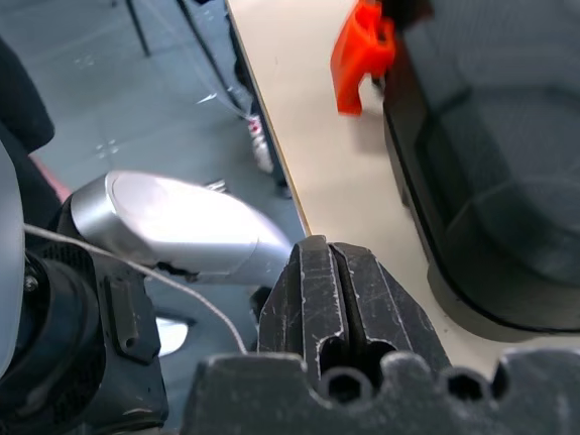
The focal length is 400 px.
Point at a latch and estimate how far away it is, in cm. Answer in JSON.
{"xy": [358, 56], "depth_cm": 15.9}
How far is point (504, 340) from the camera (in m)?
0.151
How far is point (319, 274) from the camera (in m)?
0.075
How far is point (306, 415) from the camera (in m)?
0.047
